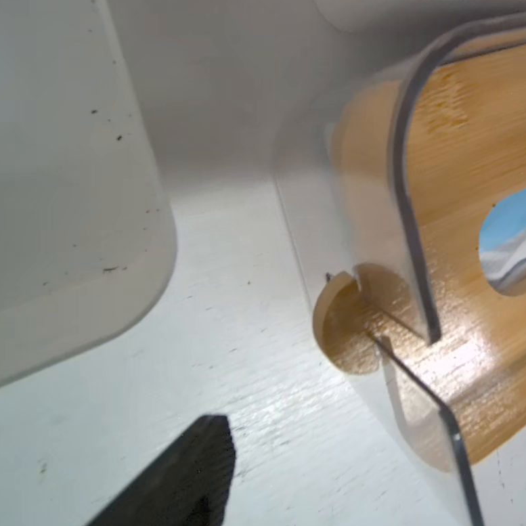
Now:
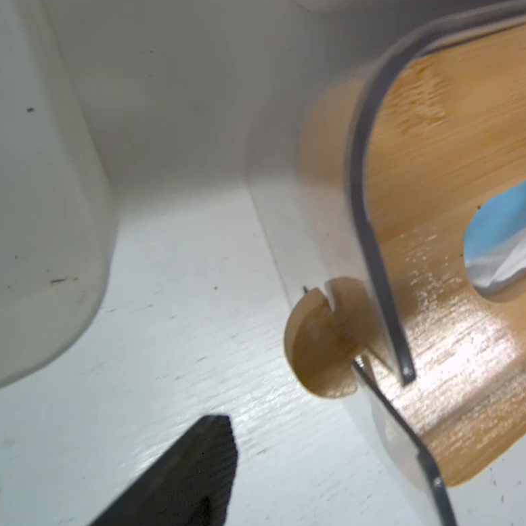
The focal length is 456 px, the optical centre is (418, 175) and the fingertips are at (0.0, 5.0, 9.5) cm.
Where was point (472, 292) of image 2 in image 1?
[484, 284]
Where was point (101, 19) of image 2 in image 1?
[157, 28]
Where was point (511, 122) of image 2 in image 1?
[525, 128]
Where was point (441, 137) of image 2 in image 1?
[463, 137]
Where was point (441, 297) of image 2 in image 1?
[456, 286]
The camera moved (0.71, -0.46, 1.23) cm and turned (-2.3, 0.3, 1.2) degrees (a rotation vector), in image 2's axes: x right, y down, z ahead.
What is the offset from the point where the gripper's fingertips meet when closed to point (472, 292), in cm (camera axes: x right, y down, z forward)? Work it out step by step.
In image 1: (484, 284)
Lens distortion: small
With the camera's turn undone = (484, 284) rotated by (2.3, -0.3, -1.2) degrees = (483, 263)
Parallax in y = 263 - 292 = -29 px
Pixels from centre = 263 - 175 = 88 px
Depth = (focal length · move down - pixels from centre · move ahead) / parallax = (456 · (-0.46) - 88 · 1.23) / (-29) = (-209.76 - 108.24) / (-29) = -318 / (-29) = 11.0 cm
Right of the camera ≈ 1.3 cm
Down from the camera ≈ 2.6 cm
Offset = (right, down, depth) - fingertips = (1.3, 2.6, 11.0) - (0.0, 5.0, 9.5) = (1.3, -2.4, 1.5) cm
Is that point where the fingertips would close? no
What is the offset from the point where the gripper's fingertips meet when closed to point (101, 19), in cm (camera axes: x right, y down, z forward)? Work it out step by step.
In image 1: (157, 28)
Lens distortion: small
With the camera's turn undone = (157, 28) rotated by (2.3, -0.3, -1.2) degrees = (147, 13)
Parallax in x = 147 - 101 = 46 px
Pixels from centre = 147 - 418 = -271 px
Depth = (focal length · move right - pixels from centre · move ahead) / parallax = (456 · 0.71 - (-271) · 1.23) / 46 = (323.76 - (-333.33)) / 46 = 657.09 / 46 = 14.3 cm
Right of the camera ≈ -9.9 cm
Down from the camera ≈ -4.6 cm
Offset = (right, down, depth) - fingertips = (-9.9, -4.6, 14.3) - (0.0, 5.0, 9.5) = (-9.9, -9.6, 4.8) cm
Is that point where the fingertips would close? no
